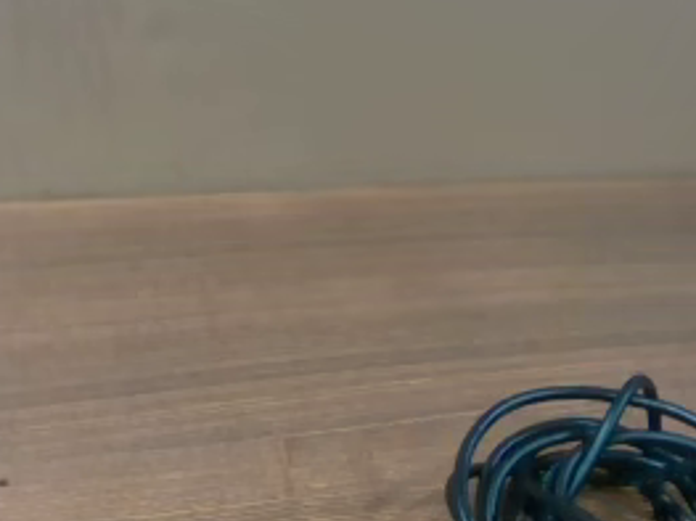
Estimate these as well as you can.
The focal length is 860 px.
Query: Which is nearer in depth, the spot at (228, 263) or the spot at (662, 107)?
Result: spot at (228, 263)
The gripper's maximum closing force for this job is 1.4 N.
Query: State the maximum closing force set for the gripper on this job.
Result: The maximum closing force is 1.4 N.
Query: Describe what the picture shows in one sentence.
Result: A bundle of dark cable lies on a brown wood-grain surface, with a plain greyish area behind it.
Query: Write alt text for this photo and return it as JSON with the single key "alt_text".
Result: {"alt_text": "A coiled dark cable on a wooden surface in front of a plain grey wall"}
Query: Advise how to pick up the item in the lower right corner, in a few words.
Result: Grip several loops together, lift gently
